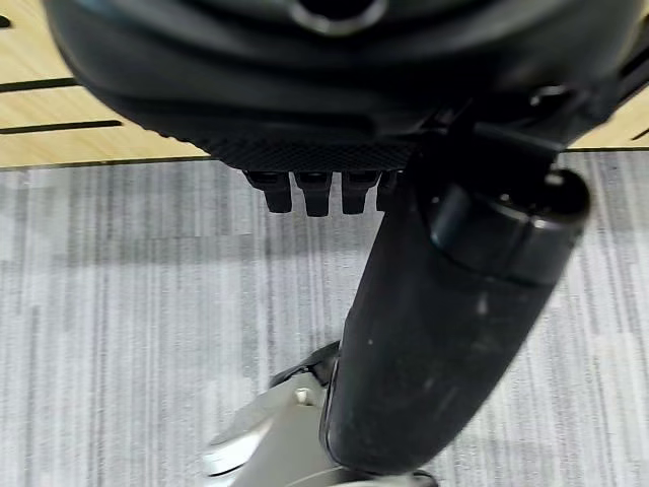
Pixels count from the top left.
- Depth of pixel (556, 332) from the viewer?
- The estimated depth of pixel (556, 332) from the camera is 610 mm.
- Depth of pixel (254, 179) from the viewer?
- The estimated depth of pixel (254, 179) from the camera is 113 mm.
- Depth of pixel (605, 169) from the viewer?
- The estimated depth of pixel (605, 169) from the camera is 665 mm.
